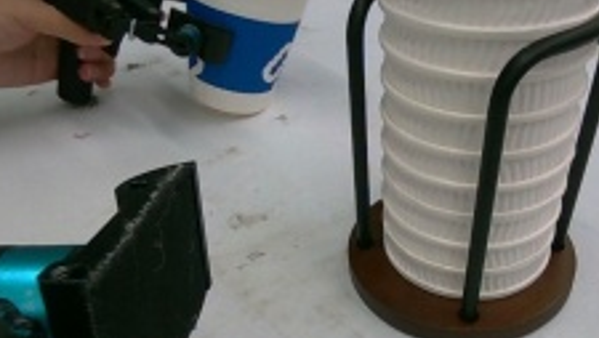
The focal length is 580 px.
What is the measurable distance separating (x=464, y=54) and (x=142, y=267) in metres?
0.134

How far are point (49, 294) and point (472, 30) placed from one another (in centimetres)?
14.6

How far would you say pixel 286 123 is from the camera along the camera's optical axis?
0.408 metres

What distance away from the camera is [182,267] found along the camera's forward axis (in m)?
0.098

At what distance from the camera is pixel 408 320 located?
0.770ft

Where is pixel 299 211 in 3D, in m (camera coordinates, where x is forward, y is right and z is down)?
(0.320, 0.001, 0.024)

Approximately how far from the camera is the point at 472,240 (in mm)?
204

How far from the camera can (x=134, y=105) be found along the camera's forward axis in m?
0.451

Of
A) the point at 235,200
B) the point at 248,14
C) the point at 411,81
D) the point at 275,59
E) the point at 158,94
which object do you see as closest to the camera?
the point at 411,81

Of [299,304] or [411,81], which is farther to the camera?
[299,304]

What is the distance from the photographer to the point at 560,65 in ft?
0.600

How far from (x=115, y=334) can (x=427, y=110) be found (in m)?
0.149

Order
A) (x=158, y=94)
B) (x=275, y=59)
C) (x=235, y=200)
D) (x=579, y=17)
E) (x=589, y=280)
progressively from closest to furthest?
(x=579, y=17)
(x=589, y=280)
(x=235, y=200)
(x=275, y=59)
(x=158, y=94)

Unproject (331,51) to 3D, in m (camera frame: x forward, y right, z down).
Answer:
(0.509, 0.029, -0.099)

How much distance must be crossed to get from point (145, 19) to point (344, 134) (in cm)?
13.9

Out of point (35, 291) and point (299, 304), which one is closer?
point (35, 291)

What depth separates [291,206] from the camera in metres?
0.325

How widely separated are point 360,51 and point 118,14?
7.46 inches

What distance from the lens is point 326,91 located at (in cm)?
44.6

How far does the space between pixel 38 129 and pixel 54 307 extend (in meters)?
0.395

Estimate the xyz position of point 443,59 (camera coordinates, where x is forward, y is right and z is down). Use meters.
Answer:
(0.188, 0.047, -0.035)

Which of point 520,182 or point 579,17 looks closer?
point 579,17

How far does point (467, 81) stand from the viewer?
18.5cm
